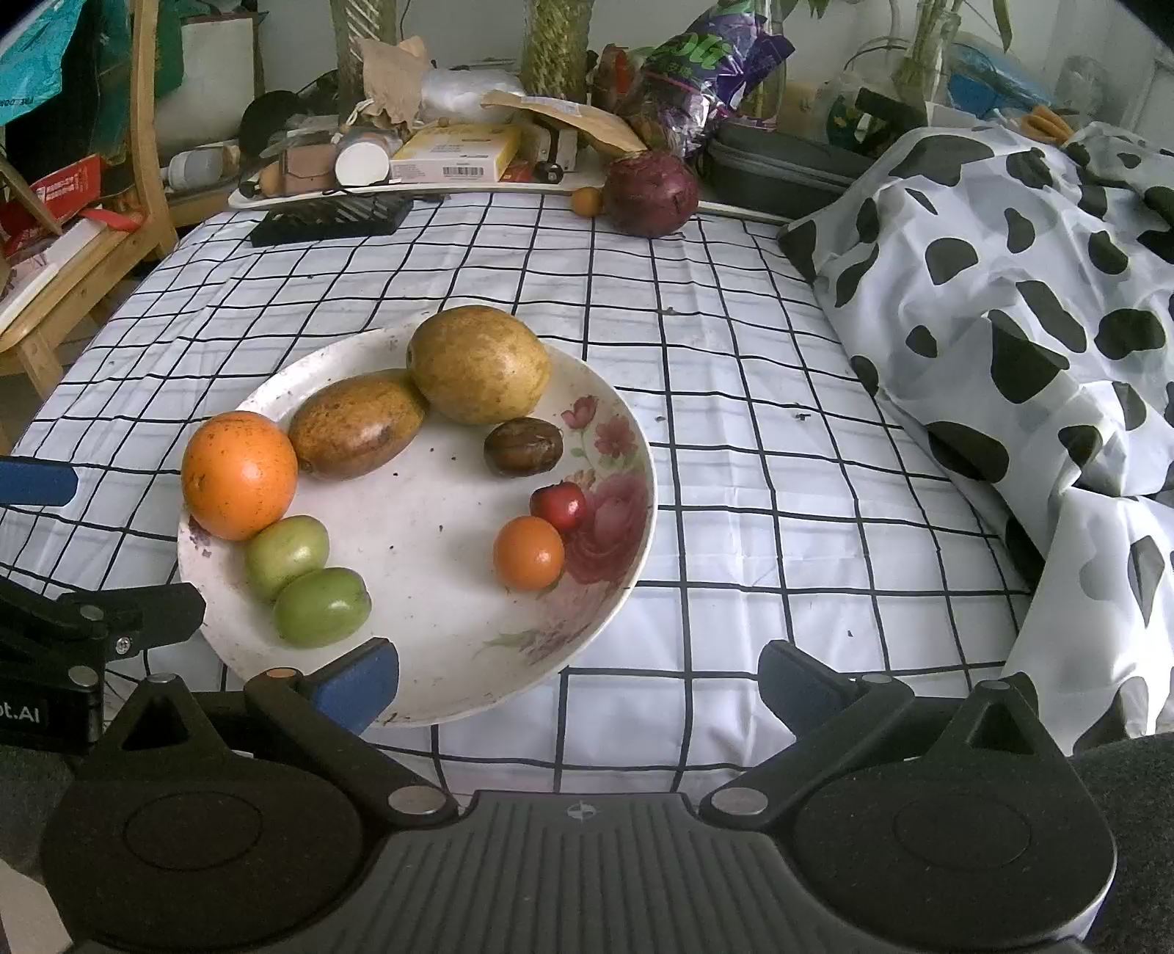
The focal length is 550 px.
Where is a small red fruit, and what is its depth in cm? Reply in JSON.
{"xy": [560, 507], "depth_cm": 21.7}
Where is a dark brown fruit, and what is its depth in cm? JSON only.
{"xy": [523, 446], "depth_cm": 23.0}
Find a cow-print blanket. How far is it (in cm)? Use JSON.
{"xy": [1028, 309], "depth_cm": 26.6}
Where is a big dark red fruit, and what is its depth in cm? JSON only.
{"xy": [650, 193], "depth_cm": 36.6}
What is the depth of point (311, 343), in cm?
30.9
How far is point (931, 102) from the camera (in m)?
0.36
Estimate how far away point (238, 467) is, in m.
0.18
